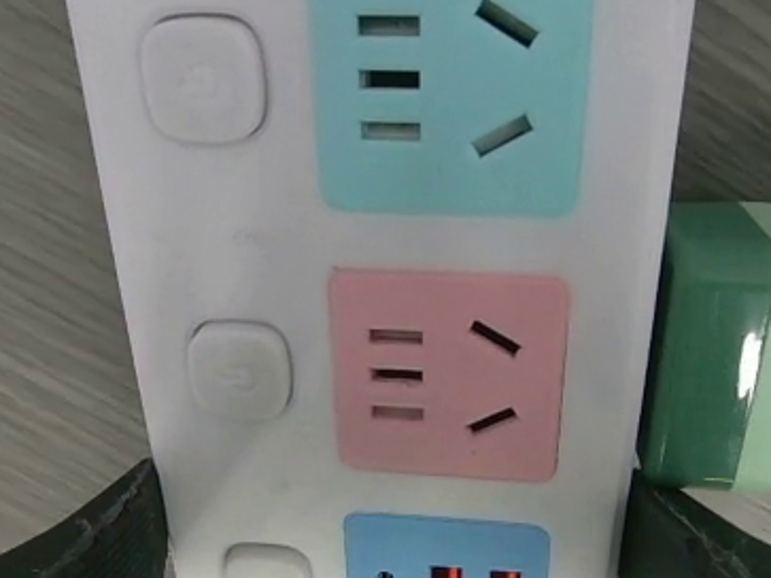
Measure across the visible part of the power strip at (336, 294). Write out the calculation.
True size ≈ 7.4 cm
Endpoints: (122, 294), (653, 294)
Size in the image = 653 - 122 = 531 px
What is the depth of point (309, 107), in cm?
10.3
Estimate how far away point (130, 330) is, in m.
0.122
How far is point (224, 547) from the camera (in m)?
0.139
